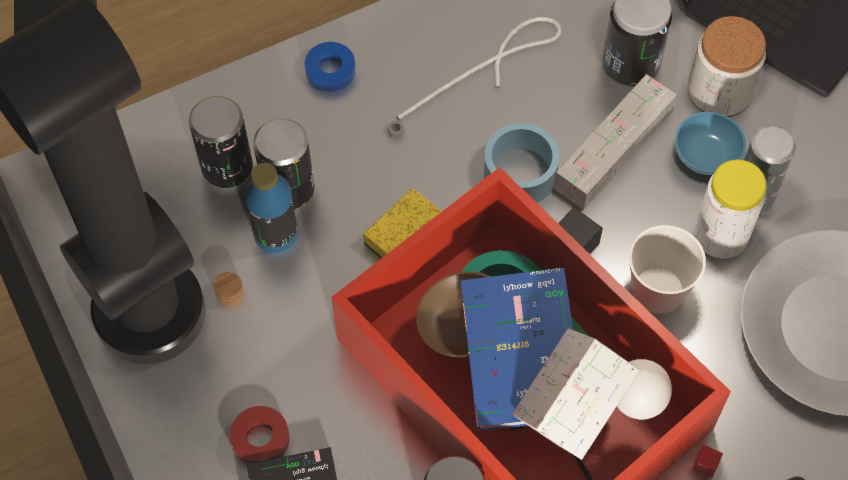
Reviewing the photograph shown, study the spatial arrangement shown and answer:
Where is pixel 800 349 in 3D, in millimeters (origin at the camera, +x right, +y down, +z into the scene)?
(452, 131, 1862)

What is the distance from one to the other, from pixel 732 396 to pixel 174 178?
747 millimetres

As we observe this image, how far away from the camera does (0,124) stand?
9.119 feet

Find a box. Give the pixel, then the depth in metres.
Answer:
(576, 392), 1.646 metres

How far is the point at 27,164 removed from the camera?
199.1cm

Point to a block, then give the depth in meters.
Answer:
(707, 461), 1.777 meters

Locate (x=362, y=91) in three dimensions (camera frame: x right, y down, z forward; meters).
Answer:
(-0.081, -0.195, 2.038)

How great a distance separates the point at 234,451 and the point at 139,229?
31.4 cm

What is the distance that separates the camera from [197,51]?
2.85 meters

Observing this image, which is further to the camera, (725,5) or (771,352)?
(725,5)

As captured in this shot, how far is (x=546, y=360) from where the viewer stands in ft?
5.73

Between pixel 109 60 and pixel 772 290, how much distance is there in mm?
898

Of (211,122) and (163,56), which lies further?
(163,56)

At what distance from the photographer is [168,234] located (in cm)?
171.5

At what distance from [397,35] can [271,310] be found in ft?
1.42

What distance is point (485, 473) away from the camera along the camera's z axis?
170.6 cm

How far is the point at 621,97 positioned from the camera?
2031 mm

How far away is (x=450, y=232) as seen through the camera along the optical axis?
1.85m

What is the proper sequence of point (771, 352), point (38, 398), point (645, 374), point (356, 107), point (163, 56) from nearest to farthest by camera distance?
point (645, 374) < point (771, 352) < point (356, 107) < point (38, 398) < point (163, 56)
